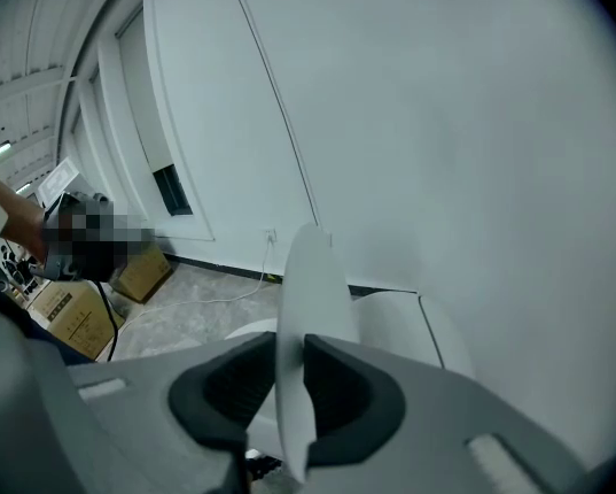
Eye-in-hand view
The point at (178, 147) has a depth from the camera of 86 centimeters.
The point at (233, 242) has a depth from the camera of 123 centimeters.
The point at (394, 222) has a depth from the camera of 82 centimeters.
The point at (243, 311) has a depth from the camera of 110 centimeters.
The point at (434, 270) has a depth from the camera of 90 centimeters.
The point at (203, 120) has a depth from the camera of 74 centimeters.
